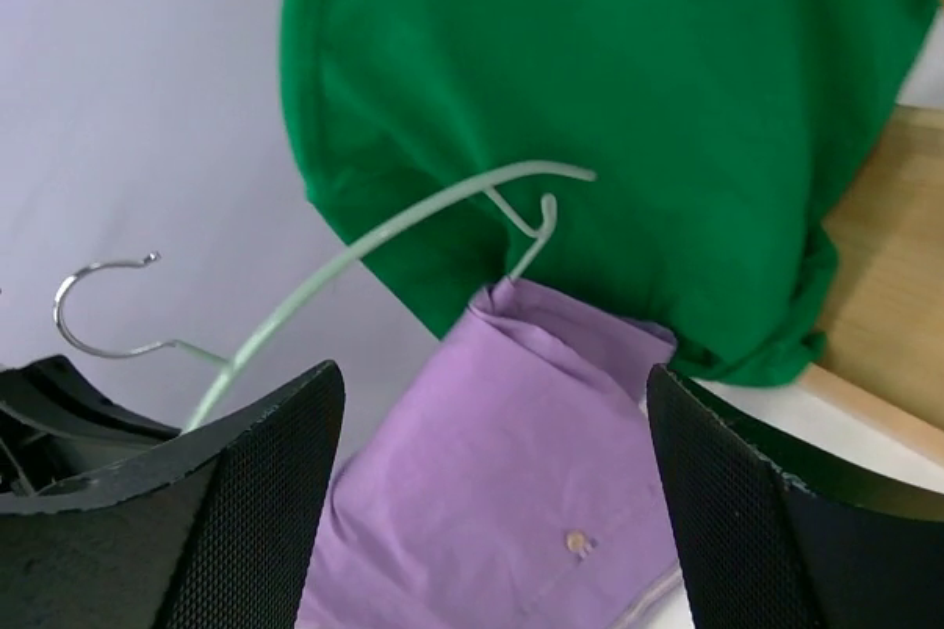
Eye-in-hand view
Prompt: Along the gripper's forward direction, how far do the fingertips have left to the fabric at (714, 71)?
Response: 9.5 inches

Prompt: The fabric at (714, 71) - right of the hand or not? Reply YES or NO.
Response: YES

